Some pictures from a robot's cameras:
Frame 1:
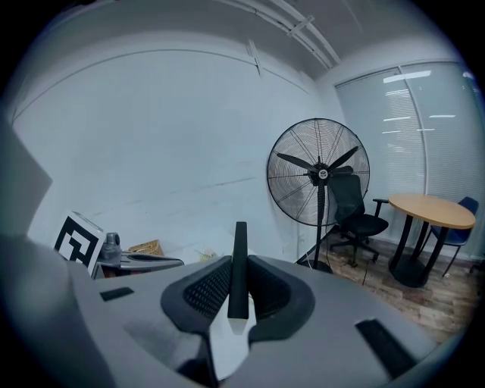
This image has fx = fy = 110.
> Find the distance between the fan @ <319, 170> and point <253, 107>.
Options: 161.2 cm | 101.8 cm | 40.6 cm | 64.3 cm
64.3 cm
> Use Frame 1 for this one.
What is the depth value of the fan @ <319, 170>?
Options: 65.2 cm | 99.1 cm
65.2 cm
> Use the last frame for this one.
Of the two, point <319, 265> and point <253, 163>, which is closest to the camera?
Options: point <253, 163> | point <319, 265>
point <253, 163>
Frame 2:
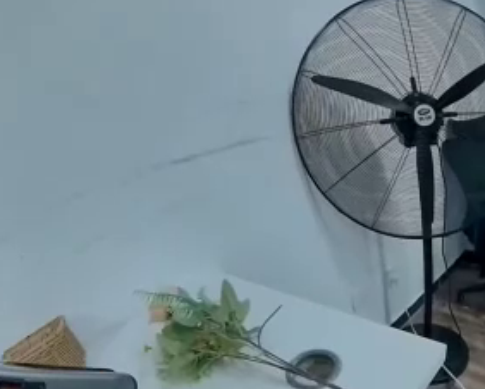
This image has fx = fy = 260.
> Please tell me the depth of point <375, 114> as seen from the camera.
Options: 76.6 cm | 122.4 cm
76.6 cm
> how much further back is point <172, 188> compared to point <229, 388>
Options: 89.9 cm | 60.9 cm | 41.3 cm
41.3 cm
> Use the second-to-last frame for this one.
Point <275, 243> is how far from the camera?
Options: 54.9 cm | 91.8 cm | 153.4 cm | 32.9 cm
91.8 cm
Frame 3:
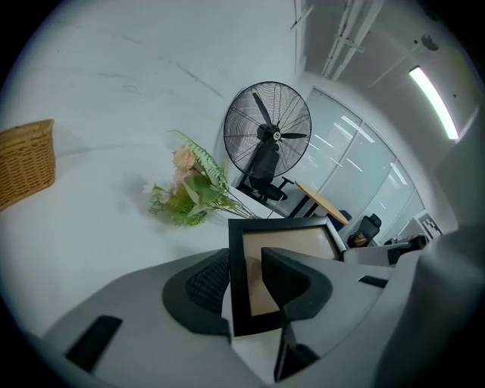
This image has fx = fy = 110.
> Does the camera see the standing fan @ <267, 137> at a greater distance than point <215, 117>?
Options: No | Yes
Yes
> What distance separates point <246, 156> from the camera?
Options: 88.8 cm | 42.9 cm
88.8 cm
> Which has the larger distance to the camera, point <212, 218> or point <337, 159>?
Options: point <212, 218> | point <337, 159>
point <337, 159>
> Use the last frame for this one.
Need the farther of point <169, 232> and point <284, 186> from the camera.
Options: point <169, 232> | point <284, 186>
point <284, 186>
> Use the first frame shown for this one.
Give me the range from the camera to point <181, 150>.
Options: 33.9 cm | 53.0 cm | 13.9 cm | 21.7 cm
53.0 cm
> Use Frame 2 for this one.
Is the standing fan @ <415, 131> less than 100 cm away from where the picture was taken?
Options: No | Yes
Yes
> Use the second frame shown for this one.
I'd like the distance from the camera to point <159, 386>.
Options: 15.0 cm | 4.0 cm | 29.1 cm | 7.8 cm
29.1 cm
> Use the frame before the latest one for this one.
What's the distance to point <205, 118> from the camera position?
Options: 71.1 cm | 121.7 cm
71.1 cm
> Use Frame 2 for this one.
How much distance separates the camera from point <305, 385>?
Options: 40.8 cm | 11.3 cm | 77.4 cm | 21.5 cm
21.5 cm
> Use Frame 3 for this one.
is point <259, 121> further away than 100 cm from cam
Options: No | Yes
No
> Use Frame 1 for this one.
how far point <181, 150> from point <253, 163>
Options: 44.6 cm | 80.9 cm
44.6 cm
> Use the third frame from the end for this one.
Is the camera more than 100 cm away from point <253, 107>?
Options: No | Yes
No
